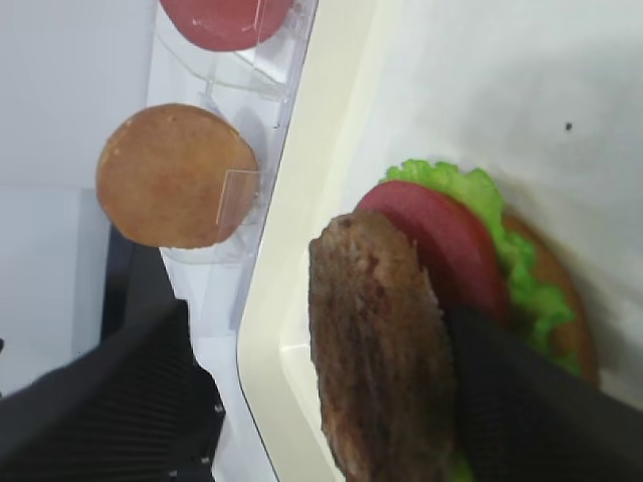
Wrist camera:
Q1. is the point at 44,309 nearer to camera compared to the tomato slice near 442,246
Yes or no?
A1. No.

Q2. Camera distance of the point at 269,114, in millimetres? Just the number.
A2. 318

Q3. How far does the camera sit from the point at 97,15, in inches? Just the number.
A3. 25.2

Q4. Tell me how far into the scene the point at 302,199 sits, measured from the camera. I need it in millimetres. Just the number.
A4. 257

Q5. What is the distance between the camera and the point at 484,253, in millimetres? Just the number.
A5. 127

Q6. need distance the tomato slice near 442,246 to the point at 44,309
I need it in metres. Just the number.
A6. 1.511

